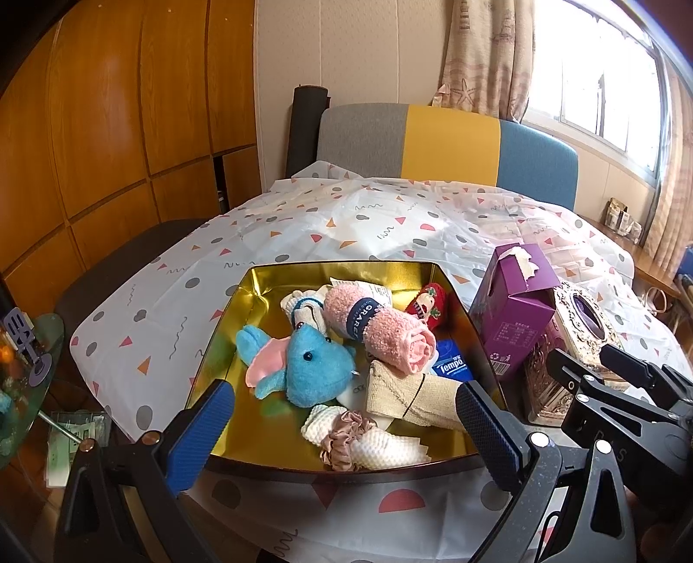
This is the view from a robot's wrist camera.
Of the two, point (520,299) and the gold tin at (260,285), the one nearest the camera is point (520,299).
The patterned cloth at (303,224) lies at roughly 56.4 centimetres from the camera.
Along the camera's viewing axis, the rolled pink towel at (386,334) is 20.2 centimetres out.
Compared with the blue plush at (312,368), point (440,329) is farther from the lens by 10.5 centimetres.
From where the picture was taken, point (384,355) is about 20.4 centimetres away.
